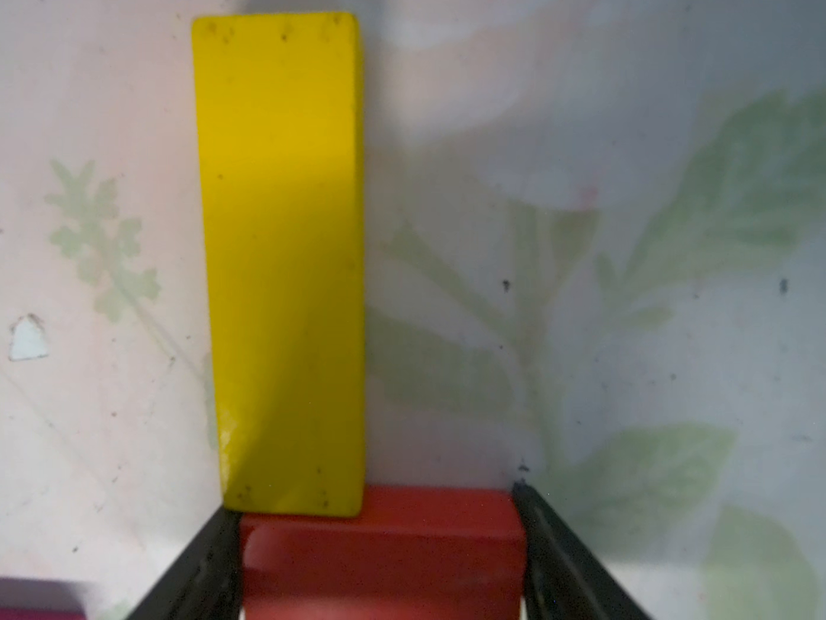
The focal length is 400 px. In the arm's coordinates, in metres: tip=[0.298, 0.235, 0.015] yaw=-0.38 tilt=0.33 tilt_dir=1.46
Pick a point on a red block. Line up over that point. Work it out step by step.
Red block: pixel (430, 556)
Where the gripper would land: (369, 501)
Gap right in the image: about 0.013 m
Gap up in the image: about 0.000 m
Image right, in the arm's axes = (cos(yaw), sin(yaw)) = (cos(-0.38), sin(-0.38)) = (0.929, -0.371)
Image up, in the arm's axes = (-sin(yaw), cos(yaw)) = (0.371, 0.929)
Move = gap right * image right + gap up * image up = 0.013 * (0.929, -0.371) + 0.000 * (0.371, 0.929) = (0.012, -0.005) m
Goal = tip + move = (0.298, 0.235) + (0.012, -0.005) = (0.310, 0.230) m
Distance to move = sqrt(0.012^2 + (-0.005)^2) = 0.013 m
Lined up to begin with (within 0.02 m)? 0.013 < 0.02, so yes
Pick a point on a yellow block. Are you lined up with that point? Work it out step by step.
Yellow block: pixel (276, 65)
Where the gripper would land: (369, 501)
Gap right in the image: about -0.017 m
Gap up in the image: about 0.088 m
Image right, in the arm's axes = (cos(yaw), sin(yaw)) = (cos(-0.38), sin(-0.38)) = (0.929, -0.371)
Image up, in the arm's axes = (-sin(yaw), cos(yaw)) = (0.371, 0.929)
Move = gap right * image right + gap up * image up = -0.017 * (0.929, -0.371) + 0.088 * (0.371, 0.929) = (0.017, 0.088) m
Goal = tip + move = (0.298, 0.235) + (0.017, 0.088) = (0.315, 0.323) m
Distance to move = sqrt(0.017^2 + 0.088^2) = 0.090 m
Lined up (within 0.02 m)? 0.090 >= 0.02, so no
